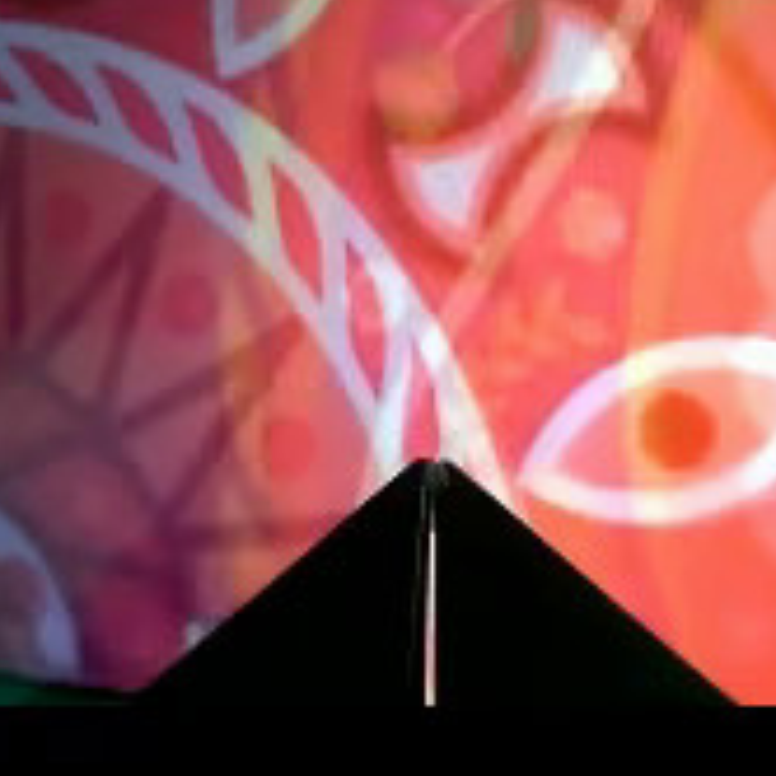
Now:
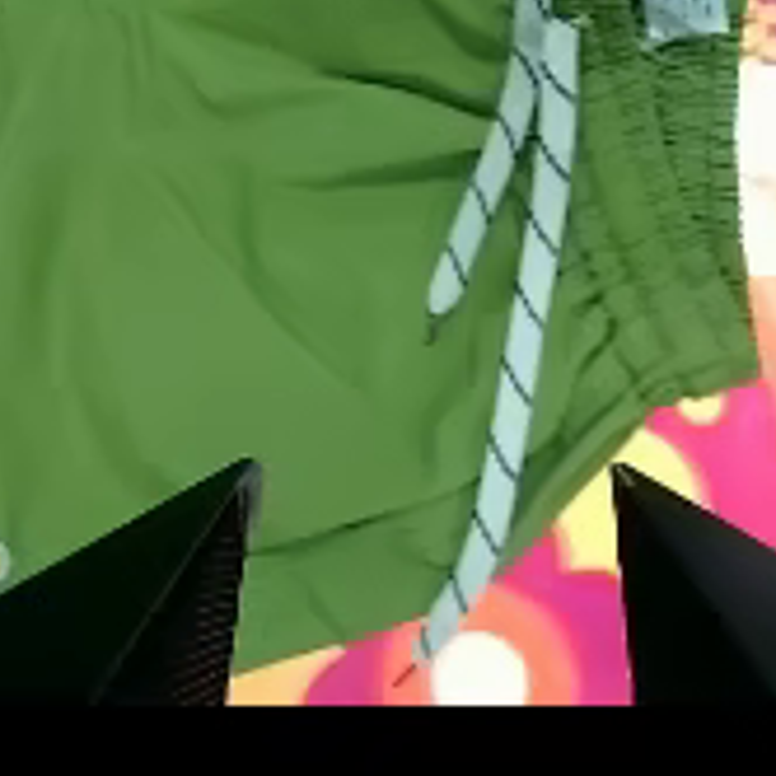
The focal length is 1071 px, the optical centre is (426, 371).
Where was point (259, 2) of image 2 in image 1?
out of view
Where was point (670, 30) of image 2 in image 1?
out of view
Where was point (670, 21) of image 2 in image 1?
out of view
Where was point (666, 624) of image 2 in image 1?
on the gripper
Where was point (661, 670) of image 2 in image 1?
on the gripper
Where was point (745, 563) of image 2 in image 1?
on the gripper
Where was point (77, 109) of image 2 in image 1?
out of view
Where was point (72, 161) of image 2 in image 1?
out of view
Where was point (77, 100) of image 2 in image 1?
out of view
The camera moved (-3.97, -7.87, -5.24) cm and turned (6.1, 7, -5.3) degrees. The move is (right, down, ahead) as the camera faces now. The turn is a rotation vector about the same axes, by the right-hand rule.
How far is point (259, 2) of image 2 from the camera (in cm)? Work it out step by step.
Match in image 1: out of view, so can't triangulate
Depth ≈ 42.7 cm
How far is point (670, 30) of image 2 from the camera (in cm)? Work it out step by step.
Match in image 1: out of view, so can't triangulate
Depth ≈ 42.5 cm
